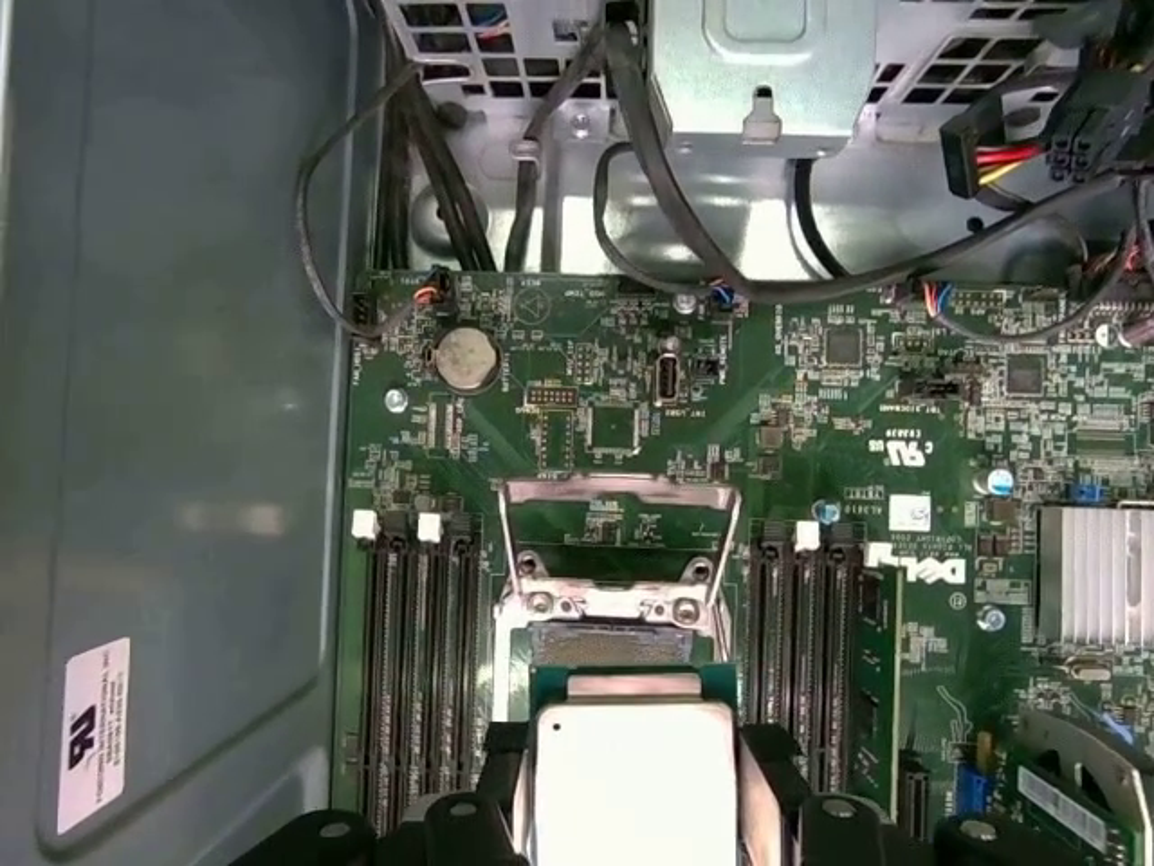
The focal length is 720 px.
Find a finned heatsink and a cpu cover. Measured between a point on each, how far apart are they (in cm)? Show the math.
Finned heatsink: at (1095, 578), depth ≈ 21.7 cm
Cpu cover: at (617, 527), depth ≈ 23.3 cm
Offset across the image ≈ 14.7 cm
Depth offset = 23.3 − 21.7 = 1.6 cm
Total distance = √(offset across the image² + depth offset²) = √(14.7² + 1.6²) = 14.8 cm
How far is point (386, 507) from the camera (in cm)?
23.7
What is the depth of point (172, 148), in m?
0.14
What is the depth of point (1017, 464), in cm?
22.7
